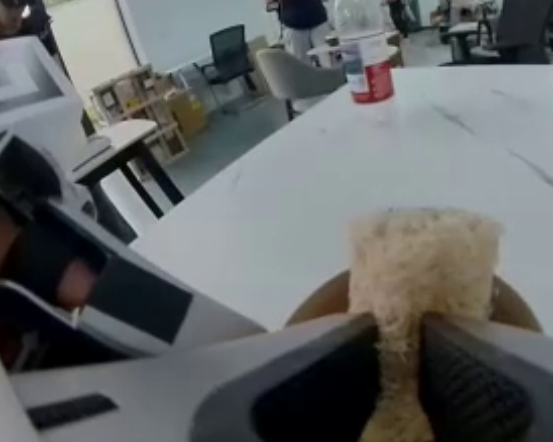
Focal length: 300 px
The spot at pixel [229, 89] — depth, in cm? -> The spot at pixel [229, 89] appears at a camera distance of 423.8 centimeters.
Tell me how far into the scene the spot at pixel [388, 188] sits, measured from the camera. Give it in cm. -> The spot at pixel [388, 188] lies at roughly 28.0 centimeters from the camera.
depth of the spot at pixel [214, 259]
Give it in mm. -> Measured from the camera, the spot at pixel [214, 259] is 303 millimeters away.
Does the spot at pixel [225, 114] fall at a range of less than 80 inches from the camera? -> No.
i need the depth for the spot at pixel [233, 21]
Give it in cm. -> Relative to the camera, the spot at pixel [233, 21] sits at a depth of 405.6 centimeters.
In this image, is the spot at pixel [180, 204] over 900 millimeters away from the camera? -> No.
